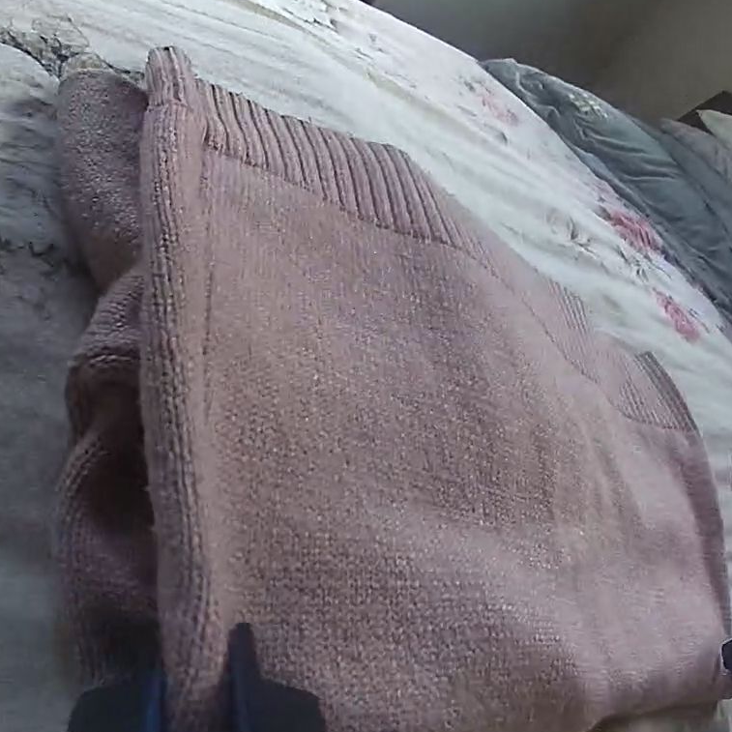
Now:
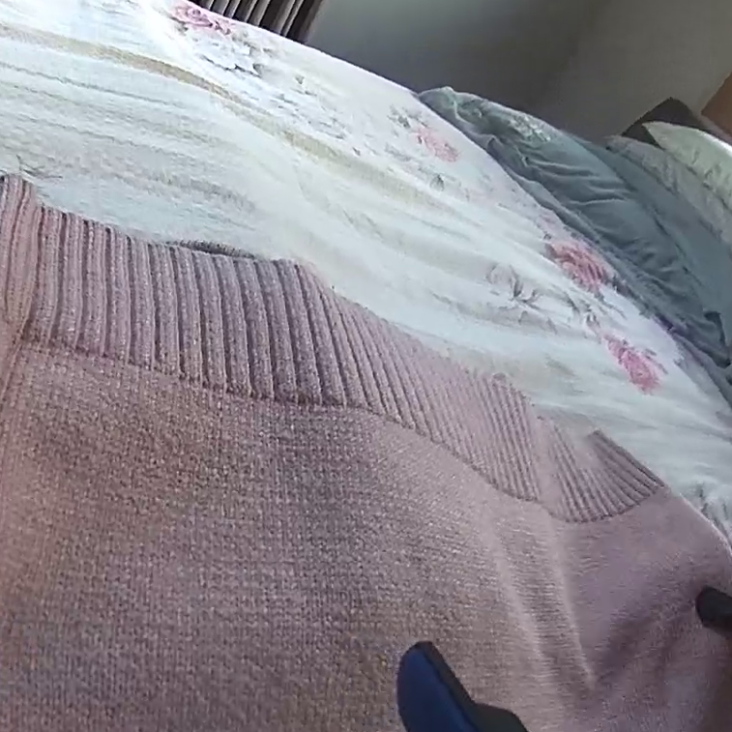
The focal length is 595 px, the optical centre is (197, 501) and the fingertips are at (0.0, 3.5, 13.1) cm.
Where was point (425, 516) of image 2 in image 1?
[516, 336]
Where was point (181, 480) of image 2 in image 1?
[331, 264]
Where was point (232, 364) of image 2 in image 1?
[360, 199]
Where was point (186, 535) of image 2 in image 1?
[339, 301]
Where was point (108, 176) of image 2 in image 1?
[230, 79]
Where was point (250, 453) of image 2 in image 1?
[380, 260]
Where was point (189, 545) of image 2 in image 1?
[342, 309]
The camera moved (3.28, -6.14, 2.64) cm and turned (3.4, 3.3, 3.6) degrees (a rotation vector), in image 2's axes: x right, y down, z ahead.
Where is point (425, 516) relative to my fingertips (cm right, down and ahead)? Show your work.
In image 1: (516, 336)
Lens distortion: too large to triangulate
Depth by eye ≈ 18.7 cm
Right of the camera ≈ 7.6 cm
Down from the camera ≈ 0.5 cm
From the fingertips = (right, down, depth) - fingertips = (7.6, 0.5, 18.7) - (0.0, 3.5, 13.1) = (7.6, -3.0, 5.6) cm
Between the fingers? no
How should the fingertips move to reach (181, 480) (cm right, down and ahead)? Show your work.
In image 1: (331, 264)
Lens distortion: too large to triangulate
Depth by eye ≈ 16.0 cm
Right of the camera = (x - centre x) × depth / focal length = (181 - 197) × 16.0 / 595 = -0.4 cm
Down from the camera = (y - centre y) × depth / focal length = (480 - 501) × 16.0 / 595 = -0.6 cm
From the fingertips = (right, down, depth) - fingertips = (-0.4, -0.6, 16.0) - (0.0, 3.5, 13.1) = (-0.4, -4.1, 2.9) cm
Between the fingers? no
